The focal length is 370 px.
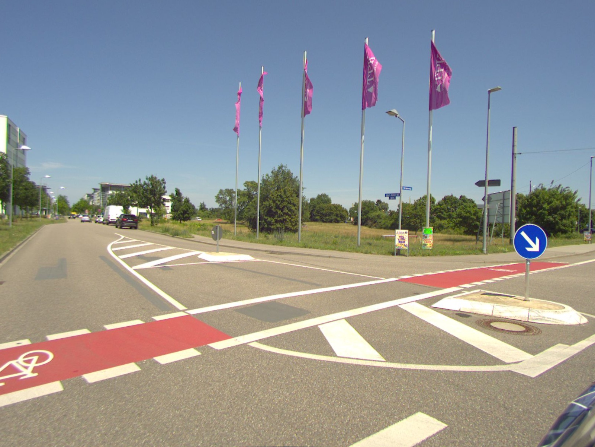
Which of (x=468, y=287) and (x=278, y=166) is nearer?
(x=468, y=287)

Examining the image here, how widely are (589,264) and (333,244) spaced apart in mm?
12463

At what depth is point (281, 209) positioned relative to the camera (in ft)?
199

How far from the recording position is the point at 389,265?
13391 millimetres

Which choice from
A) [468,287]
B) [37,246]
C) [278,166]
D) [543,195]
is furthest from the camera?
[543,195]

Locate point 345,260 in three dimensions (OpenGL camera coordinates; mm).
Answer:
(1872, -1408, -14668)

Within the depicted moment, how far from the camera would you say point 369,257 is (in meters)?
16.5

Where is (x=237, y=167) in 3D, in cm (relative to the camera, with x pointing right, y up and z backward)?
(-478, 433, -2925)

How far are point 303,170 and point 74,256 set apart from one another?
14.1m

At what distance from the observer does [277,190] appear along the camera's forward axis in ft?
195

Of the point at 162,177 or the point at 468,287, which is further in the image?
the point at 162,177

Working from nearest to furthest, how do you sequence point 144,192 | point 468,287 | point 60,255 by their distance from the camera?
point 468,287 < point 60,255 < point 144,192

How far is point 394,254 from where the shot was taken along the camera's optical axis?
59.2 ft

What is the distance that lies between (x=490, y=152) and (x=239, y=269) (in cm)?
1625

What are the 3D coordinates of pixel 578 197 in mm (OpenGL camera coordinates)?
(53257, 4691, -71724)

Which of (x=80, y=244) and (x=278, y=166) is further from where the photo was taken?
(x=278, y=166)

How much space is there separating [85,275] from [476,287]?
32.1ft

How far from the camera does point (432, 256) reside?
17.9 meters

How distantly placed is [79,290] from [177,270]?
3101 mm

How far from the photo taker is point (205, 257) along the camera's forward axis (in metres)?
13.2

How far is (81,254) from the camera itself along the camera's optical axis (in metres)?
14.2

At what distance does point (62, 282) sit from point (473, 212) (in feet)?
220

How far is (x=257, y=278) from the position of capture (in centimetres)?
929
